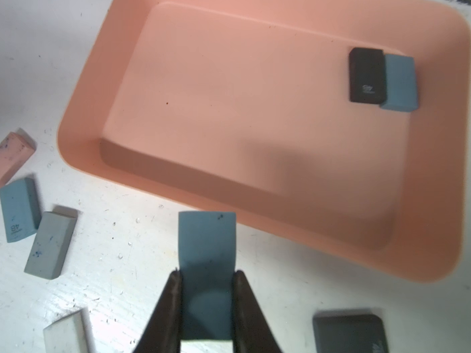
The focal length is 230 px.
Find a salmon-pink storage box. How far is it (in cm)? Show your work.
Pixel: (444, 128)
Endpoints: (99, 33), (466, 155)
Apparent size = sqrt((466 - 99)^2 + (155 - 33)^2) = 387 px
True size: about 27.4 cm
Distance from the camera = focal length * true size / apparent size = 230 * 27.4 / 387 = 16.3 cm
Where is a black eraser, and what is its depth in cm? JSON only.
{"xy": [367, 75], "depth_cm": 18.8}
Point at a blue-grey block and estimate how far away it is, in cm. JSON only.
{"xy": [207, 251], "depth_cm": 9.3}
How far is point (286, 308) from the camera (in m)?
0.167
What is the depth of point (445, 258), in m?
0.139
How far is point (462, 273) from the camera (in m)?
0.165
